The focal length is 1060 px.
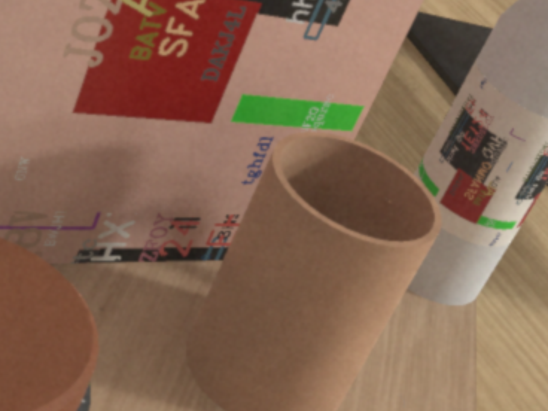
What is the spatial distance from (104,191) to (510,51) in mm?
188

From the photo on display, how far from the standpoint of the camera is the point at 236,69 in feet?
1.381

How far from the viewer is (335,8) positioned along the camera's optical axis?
42.2 cm

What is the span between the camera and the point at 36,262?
288 millimetres

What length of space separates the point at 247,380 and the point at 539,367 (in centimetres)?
18.4

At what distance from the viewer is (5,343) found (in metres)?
0.261

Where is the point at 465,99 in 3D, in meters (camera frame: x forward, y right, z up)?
(0.494, 0.090, 0.050)

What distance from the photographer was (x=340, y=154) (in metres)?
0.423

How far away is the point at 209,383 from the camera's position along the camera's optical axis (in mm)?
418

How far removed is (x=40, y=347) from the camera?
0.264m

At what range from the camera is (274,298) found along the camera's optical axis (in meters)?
0.387

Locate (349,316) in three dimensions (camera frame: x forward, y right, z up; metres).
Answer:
(0.387, 0.027, -0.041)
